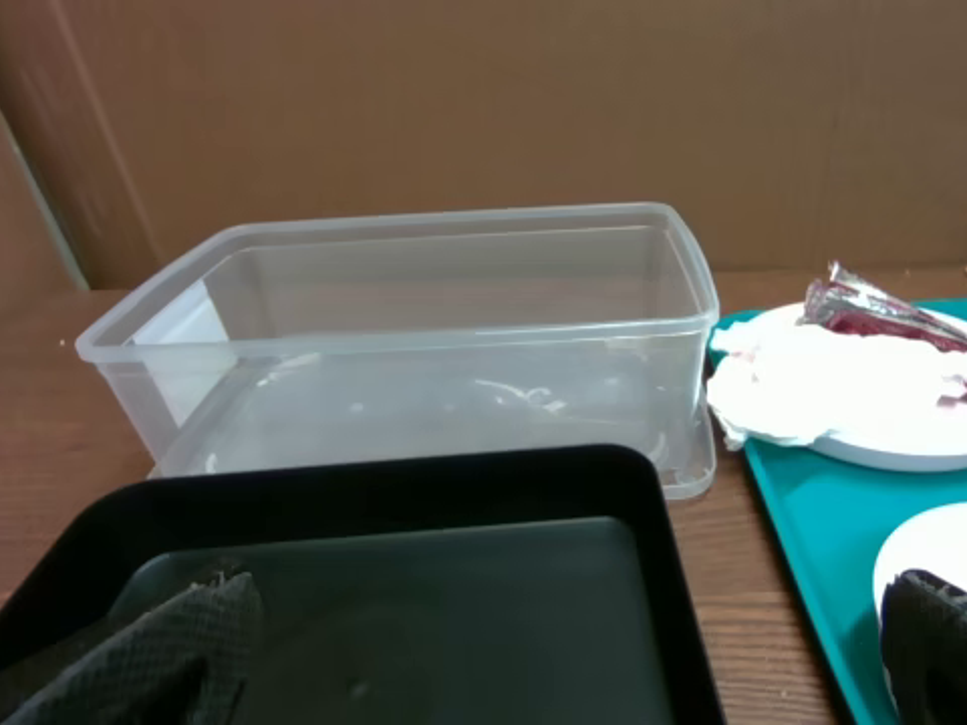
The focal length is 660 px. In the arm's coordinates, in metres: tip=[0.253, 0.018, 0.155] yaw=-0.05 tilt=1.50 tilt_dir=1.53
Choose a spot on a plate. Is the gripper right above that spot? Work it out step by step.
Plate: at (963, 436)
Where the gripper would land: below the picture
Offset right in the picture ~ 0.210 m
Offset up in the picture ~ 0.228 m
Picture right, in the arm's axes = (cos(yaw), sin(yaw)) = (cos(-0.05), sin(-0.05)) = (0.999, -0.050)
Picture up, in the arm's axes = (-sin(yaw), cos(yaw)) = (0.050, 0.999)
Move = offset right * picture right + offset up * picture up = 0.210 * (0.999, -0.050) + 0.228 * (0.050, 0.999) = (0.221, 0.217) m
Target = tip + move = (0.253, 0.018) + (0.221, 0.217) = (0.474, 0.235) m
Length of the move = sqrt(0.221**2 + 0.217**2) = 0.310 m
Lined up (within 0.02 m)? 0.310 >= 0.02, so no
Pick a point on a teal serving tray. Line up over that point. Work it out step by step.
Teal serving tray: at (839, 504)
Where the gripper would land: below the picture
Offset right in the picture ~ 0.130 m
Offset up in the picture ~ 0.190 m
Picture right, in the arm's axes = (cos(yaw), sin(yaw)) = (cos(-0.05), sin(-0.05)) = (0.999, -0.050)
Picture up, in the arm's axes = (-sin(yaw), cos(yaw)) = (0.050, 0.999)
Move = offset right * picture right + offset up * picture up = 0.130 * (0.999, -0.050) + 0.190 * (0.050, 0.999) = (0.139, 0.183) m
Target = tip + move = (0.253, 0.018) + (0.139, 0.183) = (0.392, 0.201) m
Length of the move = sqrt(0.139**2 + 0.183**2) = 0.230 m
Already lined up (within 0.02 m)? 0.230 >= 0.02, so no
